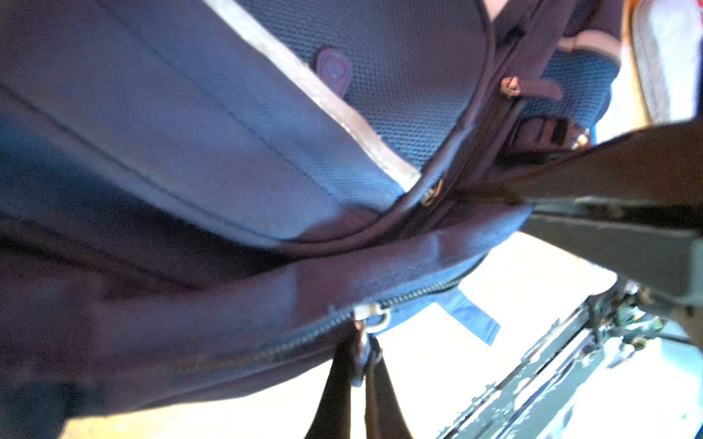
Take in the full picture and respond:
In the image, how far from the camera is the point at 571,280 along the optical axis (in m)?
0.291

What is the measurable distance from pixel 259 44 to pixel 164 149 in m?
0.041

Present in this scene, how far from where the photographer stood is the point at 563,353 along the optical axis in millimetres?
301

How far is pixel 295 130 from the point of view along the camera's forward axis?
8.2 cm

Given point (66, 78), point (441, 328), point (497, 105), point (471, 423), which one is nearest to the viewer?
point (66, 78)

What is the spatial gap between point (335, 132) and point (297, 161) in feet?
0.055

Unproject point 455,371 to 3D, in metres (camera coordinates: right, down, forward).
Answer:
(0.092, 0.140, 0.230)

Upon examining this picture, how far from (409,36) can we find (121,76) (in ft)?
0.328

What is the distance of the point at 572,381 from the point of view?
31.3 cm

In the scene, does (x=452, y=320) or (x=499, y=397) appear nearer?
(x=452, y=320)

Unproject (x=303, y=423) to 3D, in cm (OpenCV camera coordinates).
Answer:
(-3.8, 14.0, 17.4)

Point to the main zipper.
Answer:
[298, 341]

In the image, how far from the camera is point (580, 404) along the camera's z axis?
32.7 centimetres

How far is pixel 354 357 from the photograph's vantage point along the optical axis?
0.079 metres

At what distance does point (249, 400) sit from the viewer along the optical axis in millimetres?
157

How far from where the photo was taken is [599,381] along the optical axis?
0.342 meters
